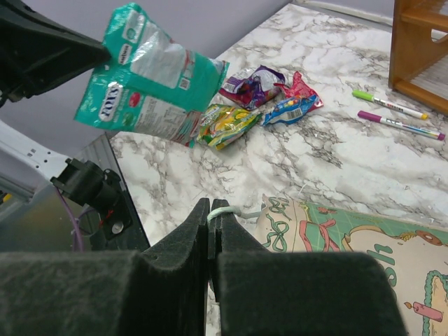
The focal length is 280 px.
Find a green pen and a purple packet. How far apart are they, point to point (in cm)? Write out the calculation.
Green pen: at (358, 94), depth ≈ 54.6 cm
Purple packet: at (249, 89), depth ≈ 62.4 cm
Offset in the image plane ≈ 21.3 cm
Depth offset = 62.4 − 54.6 = 7.8 cm
Total distance = √(offset in the image plane² + depth offset²) = √(21.3² + 7.8²) = 22.7 cm
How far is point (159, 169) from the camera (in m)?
0.670
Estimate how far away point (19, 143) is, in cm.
53.0
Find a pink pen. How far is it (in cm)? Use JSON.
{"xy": [432, 134], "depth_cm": 44.2}
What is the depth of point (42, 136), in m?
0.779
